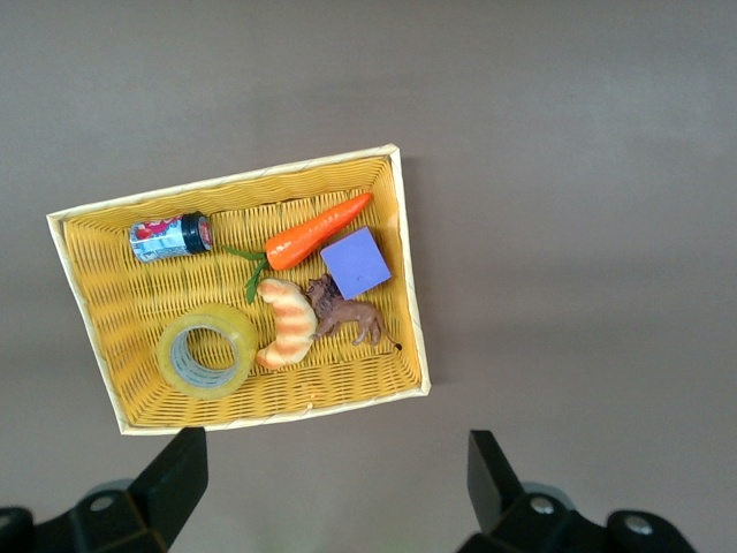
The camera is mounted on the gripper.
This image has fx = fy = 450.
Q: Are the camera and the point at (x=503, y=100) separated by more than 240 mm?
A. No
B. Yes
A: B.
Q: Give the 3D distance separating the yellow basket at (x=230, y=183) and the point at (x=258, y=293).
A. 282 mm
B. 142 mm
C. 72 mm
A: B.
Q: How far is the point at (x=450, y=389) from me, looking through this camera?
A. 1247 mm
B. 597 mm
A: B.
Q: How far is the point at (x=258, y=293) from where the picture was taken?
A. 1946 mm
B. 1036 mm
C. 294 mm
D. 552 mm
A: D.
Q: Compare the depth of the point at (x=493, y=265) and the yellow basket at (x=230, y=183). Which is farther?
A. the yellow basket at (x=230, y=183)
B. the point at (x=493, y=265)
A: B.
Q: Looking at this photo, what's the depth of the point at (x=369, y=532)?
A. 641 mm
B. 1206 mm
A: A.
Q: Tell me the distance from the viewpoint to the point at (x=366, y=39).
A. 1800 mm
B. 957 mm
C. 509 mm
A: C.
